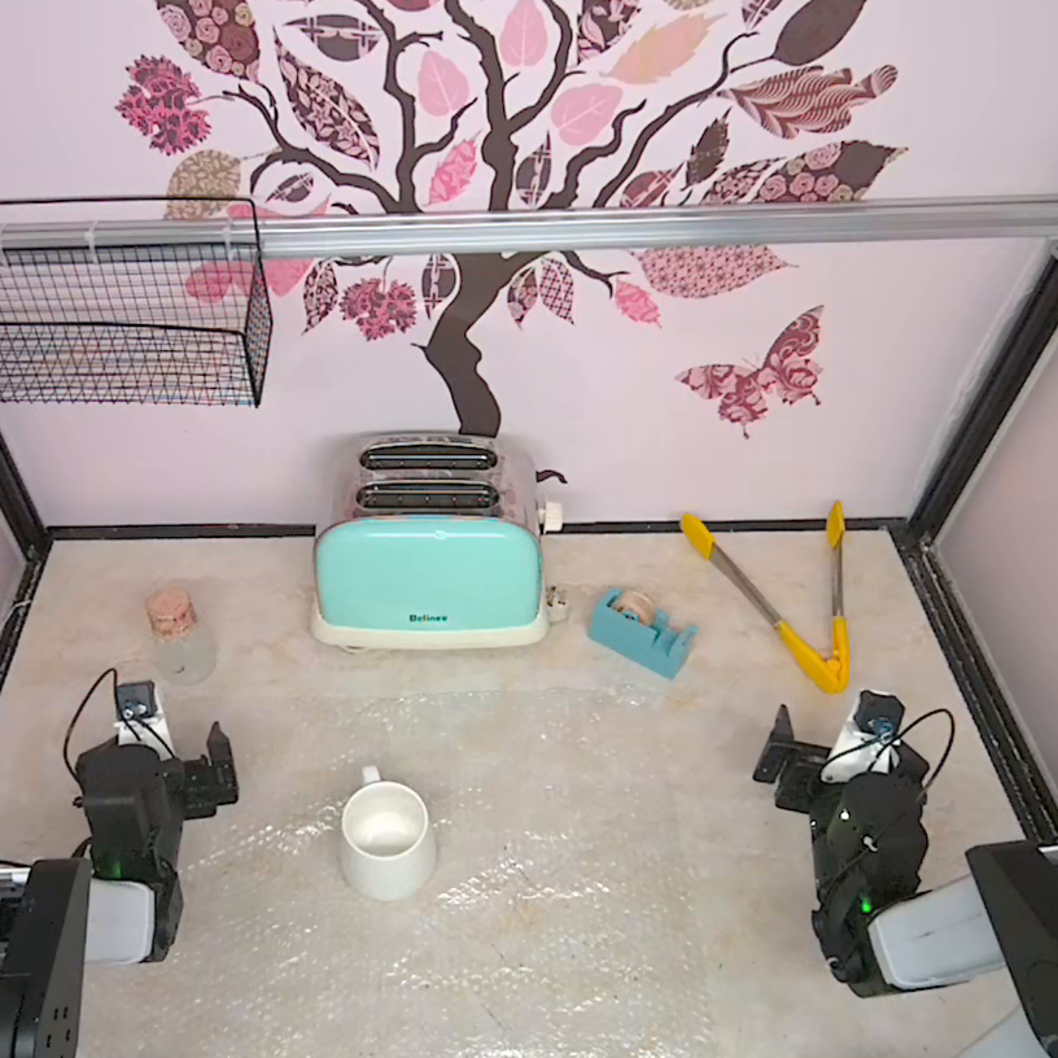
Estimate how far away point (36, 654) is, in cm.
111.0
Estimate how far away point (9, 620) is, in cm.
120.5
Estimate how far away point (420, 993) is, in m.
0.860
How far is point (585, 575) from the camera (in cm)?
120.4
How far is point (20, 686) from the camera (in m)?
1.076
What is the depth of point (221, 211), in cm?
93.9
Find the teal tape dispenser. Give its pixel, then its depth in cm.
(629, 625), 107.2 cm
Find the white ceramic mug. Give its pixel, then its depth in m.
(387, 851), 0.857 m
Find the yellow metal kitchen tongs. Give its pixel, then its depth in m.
(833, 669), 1.060 m
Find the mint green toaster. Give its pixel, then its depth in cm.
(434, 538), 98.3 cm
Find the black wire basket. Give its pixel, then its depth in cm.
(31, 287), 93.8 cm
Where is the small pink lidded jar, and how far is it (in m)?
(186, 659), 1.077 m
